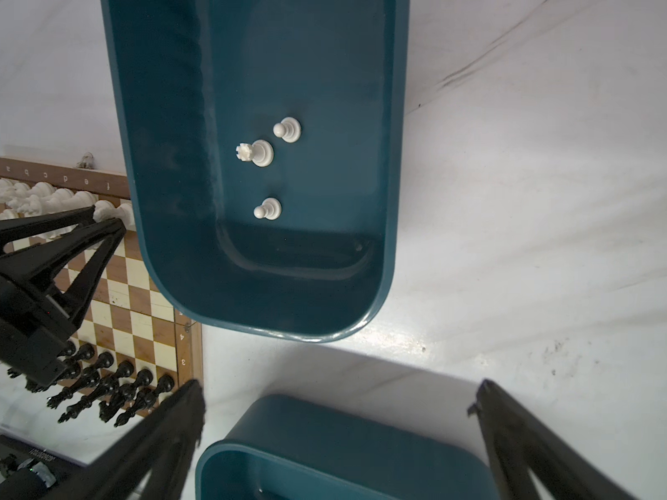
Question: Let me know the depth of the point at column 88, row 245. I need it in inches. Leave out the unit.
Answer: 8.0

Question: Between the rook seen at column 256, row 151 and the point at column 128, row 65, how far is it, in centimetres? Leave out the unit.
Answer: 8.4

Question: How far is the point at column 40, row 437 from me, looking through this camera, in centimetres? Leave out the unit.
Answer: 41.4

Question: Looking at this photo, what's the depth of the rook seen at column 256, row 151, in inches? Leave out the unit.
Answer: 8.0

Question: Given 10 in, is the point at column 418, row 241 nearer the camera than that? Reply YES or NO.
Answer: YES

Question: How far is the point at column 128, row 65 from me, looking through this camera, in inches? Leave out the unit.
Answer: 6.3

